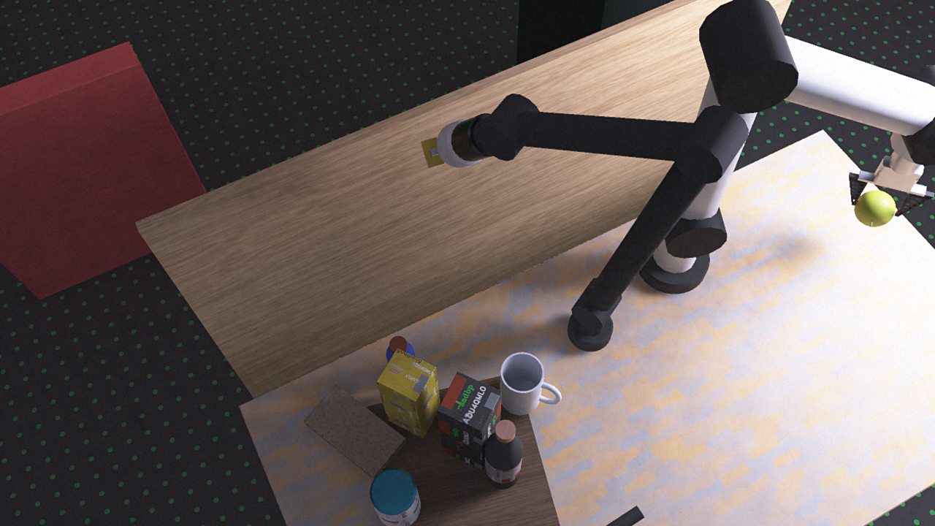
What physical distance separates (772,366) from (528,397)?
1.538 ft

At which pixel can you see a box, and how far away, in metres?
(468, 418), 1.255 metres

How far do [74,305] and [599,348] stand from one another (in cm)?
184.6

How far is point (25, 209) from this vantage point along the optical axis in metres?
2.302

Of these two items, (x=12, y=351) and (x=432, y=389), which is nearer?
(x=432, y=389)

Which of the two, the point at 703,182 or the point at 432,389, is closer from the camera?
the point at 703,182

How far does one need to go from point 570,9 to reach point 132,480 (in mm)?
1804

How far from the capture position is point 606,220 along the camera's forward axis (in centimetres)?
215.0

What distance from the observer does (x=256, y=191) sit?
1.385 metres

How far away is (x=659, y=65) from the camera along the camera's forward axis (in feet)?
5.487

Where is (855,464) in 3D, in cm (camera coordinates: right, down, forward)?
(66.5, 34.6, 142.5)

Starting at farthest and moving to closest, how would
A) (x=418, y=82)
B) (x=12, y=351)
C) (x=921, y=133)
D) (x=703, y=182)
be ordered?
(x=418, y=82) → (x=12, y=351) → (x=921, y=133) → (x=703, y=182)

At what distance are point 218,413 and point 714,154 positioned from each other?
6.226 ft

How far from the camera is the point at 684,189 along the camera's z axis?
1.031m

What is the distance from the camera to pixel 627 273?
1269mm

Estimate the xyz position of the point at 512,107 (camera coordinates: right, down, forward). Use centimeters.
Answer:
(6.0, -20.8, 111.3)

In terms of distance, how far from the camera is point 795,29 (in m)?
3.149

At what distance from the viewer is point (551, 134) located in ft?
3.518
